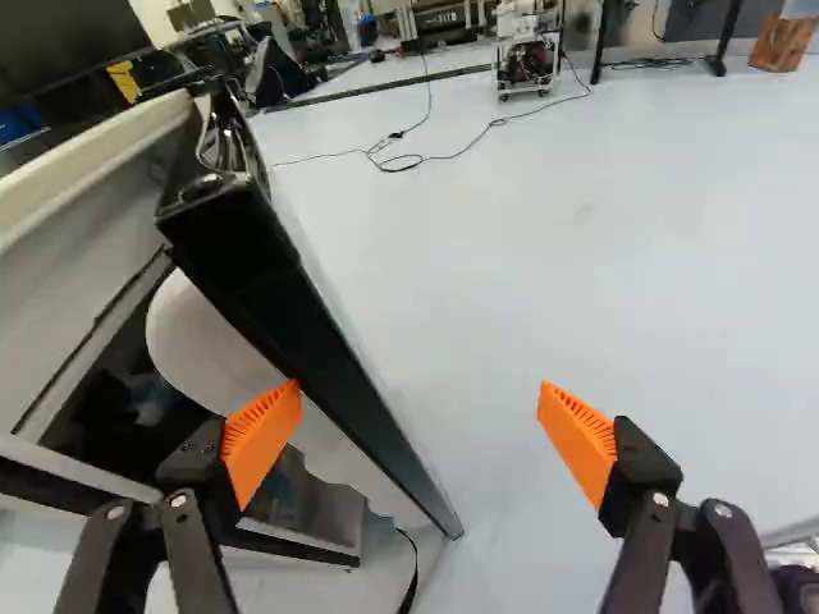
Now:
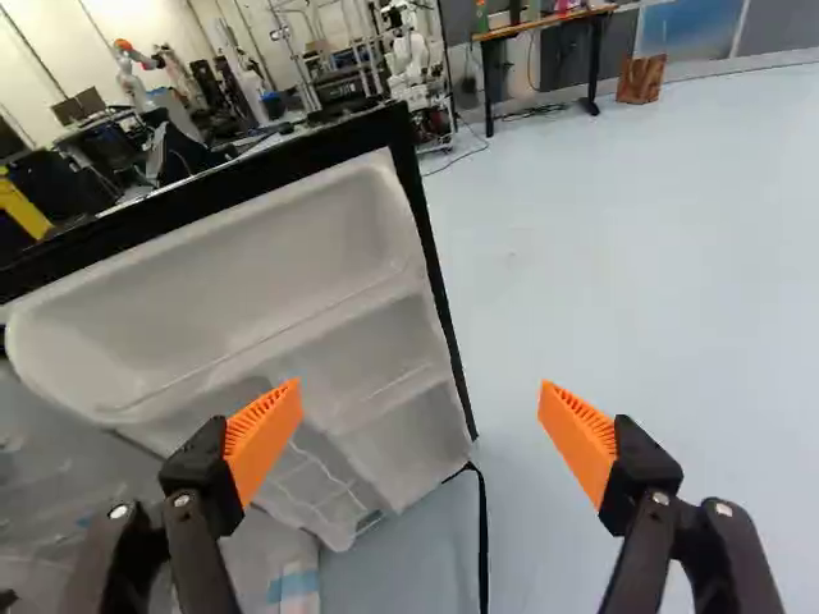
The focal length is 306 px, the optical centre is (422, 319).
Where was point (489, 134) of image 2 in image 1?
[594, 82]
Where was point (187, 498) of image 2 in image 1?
on the gripper
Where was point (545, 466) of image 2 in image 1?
[577, 380]
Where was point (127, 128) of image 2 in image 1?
[231, 40]
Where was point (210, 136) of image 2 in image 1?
[304, 57]
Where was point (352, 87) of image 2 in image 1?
[453, 16]
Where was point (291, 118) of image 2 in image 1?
[383, 45]
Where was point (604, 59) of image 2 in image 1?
[744, 14]
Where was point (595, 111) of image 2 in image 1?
[721, 72]
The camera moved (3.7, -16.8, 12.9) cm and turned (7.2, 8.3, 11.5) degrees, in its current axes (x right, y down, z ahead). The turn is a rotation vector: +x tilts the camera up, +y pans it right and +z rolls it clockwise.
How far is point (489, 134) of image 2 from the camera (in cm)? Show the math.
Same point in image 1: (594, 82)
Lens distortion: small
With the camera's turn undone = (594, 82) rotated by (-7.2, -8.3, -11.5) degrees = (489, 128)
Disparity in y = 128 - 134 = -6 px, too small to triangulate
Estimated depth ≈ 284.0 cm
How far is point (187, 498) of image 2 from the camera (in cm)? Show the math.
Same point in image 1: it moves with the camera, so can't triangulate
Estimated depth ≈ 10.1 cm
